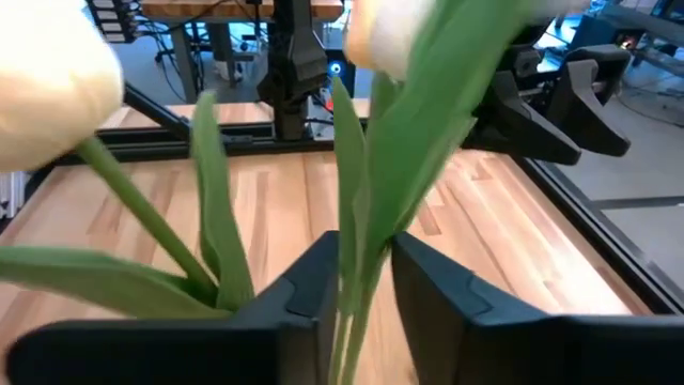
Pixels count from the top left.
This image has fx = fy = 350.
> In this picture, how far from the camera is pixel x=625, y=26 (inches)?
Around 102.4 in
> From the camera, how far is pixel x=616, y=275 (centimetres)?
Around 40.1 cm
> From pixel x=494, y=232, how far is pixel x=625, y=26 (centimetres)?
Around 319.2 cm
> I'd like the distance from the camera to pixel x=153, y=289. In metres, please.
Around 0.085 m
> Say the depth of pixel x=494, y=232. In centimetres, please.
Around 44.7 cm
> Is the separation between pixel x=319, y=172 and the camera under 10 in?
No
